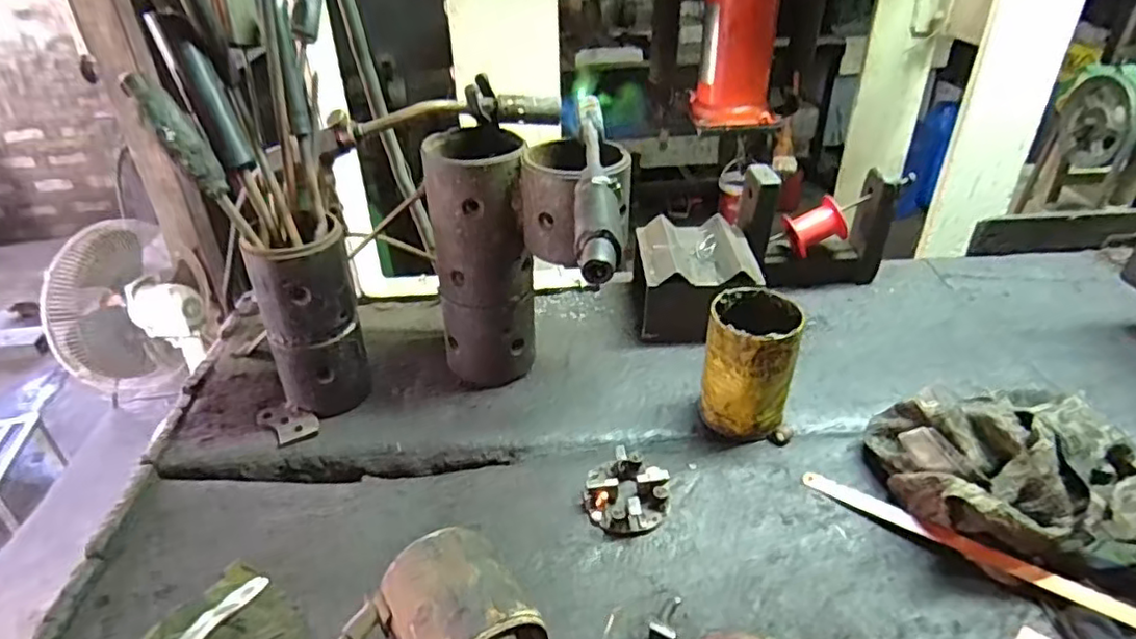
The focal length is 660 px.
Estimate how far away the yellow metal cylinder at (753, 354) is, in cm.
57.7
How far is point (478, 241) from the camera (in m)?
0.577
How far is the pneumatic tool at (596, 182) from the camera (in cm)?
48.3
